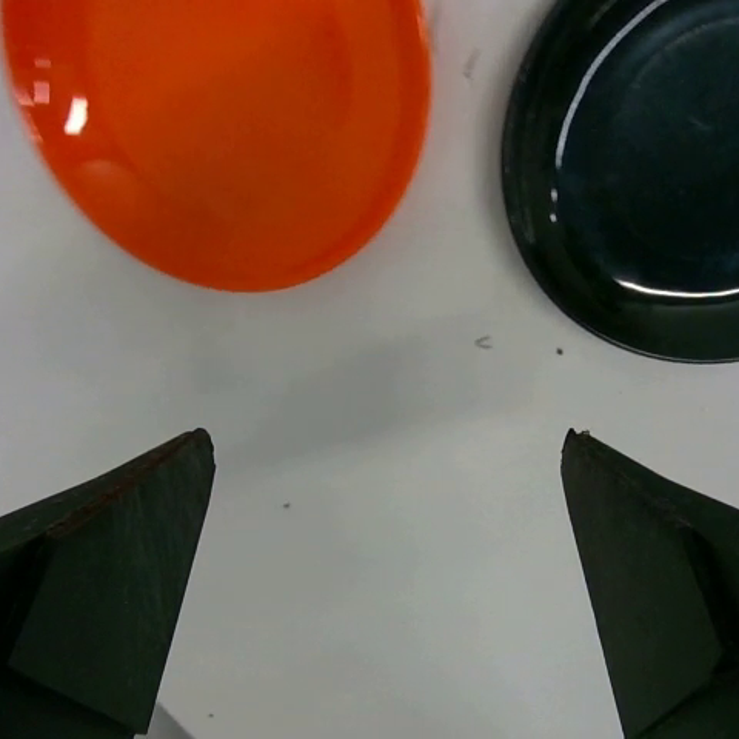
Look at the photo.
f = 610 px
Pushing the black plate at 699,147 from its left side in the image, would it travel toward the edge or the middle of the photo?
A. the middle
B. the edge
B.

Would a small pan to the right move the black plate at 699,147 closer to the edge of the picture?
A. no
B. yes
A.

